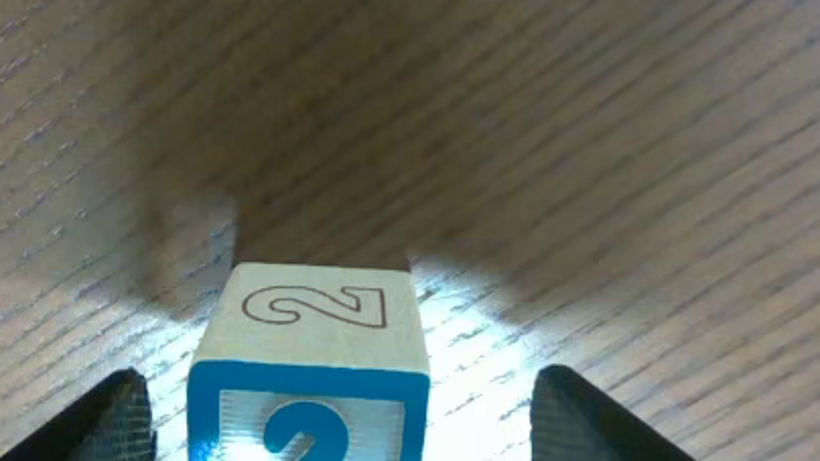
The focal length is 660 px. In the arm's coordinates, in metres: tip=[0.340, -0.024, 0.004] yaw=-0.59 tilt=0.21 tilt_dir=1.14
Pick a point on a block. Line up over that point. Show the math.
Block: pixel (309, 370)
Spot straight below the gripper: (331, 419)
Gap right in the picture ≈ -0.002 m
Gap up in the picture ≈ 0.016 m
Picture right, in the arm's axes = (cos(yaw), sin(yaw)) = (cos(-0.59), sin(-0.59)) = (0.831, -0.556)
Picture up, in the arm's axes = (-sin(yaw), cos(yaw)) = (0.556, 0.831)
Move = gap right * picture right + gap up * picture up = -0.002 * (0.831, -0.556) + 0.016 * (0.556, 0.831) = (0.007, 0.014) m
New position = tip + move = (0.340, -0.024) + (0.007, 0.014) = (0.347, -0.010) m
Distance to move = sqrt(0.007^2 + 0.014^2) = 0.016 m
Lined up to begin with (within 0.02 m)? 0.016 < 0.02, so yes
